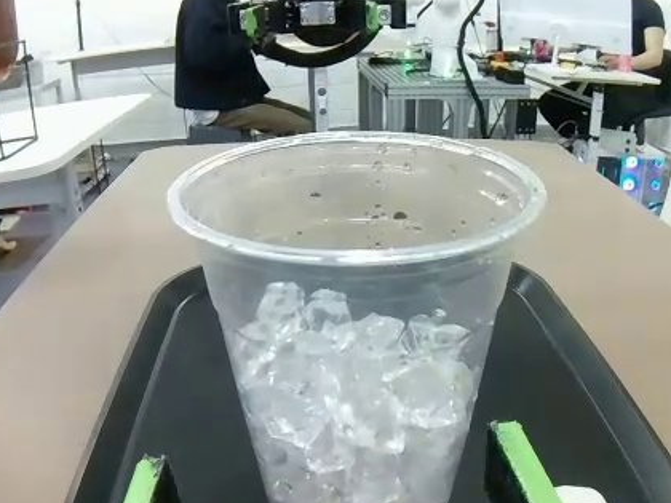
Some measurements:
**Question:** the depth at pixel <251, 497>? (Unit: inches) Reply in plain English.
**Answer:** Seen from the camera, pixel <251, 497> lies at a depth of 9.2 in.

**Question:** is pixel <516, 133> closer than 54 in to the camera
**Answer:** Nope.

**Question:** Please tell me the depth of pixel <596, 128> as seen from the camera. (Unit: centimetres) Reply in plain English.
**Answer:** The z-distance from the camera to pixel <596, 128> is 238.1 cm.

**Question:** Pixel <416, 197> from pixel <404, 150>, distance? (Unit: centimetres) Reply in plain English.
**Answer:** Pixel <416, 197> and pixel <404, 150> sit about 1.5 cm from each other.

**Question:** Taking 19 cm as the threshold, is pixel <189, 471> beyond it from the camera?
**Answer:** Yep.

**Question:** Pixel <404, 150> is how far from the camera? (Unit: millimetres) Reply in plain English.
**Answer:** The range from the camera to pixel <404, 150> is 178 mm.

